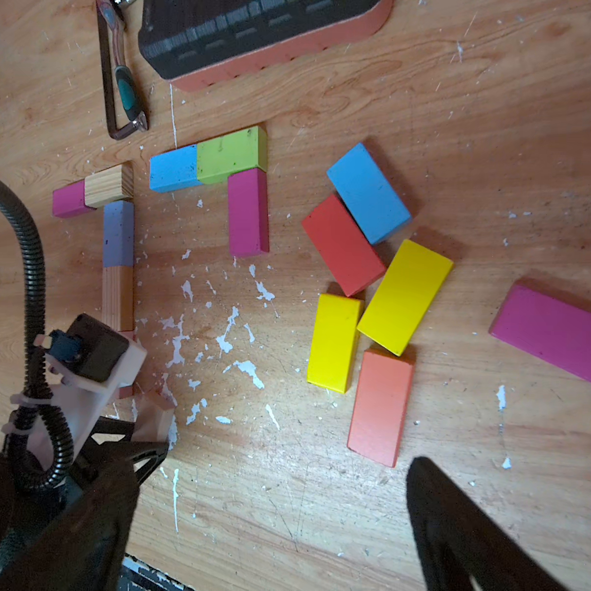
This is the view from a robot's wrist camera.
What's the approach distance from the fingertips to the grey-blue block at (369, 198) (millimetres)?

154

If I want the jaws centered on the grey-blue block at (369, 198) vertically in the wrist view, how far up or down do I go (millimetres)?

41 up

How far is the orange block at (386, 376) beyond where the jaws currently end, along the gripper axis (millimetres)?

97

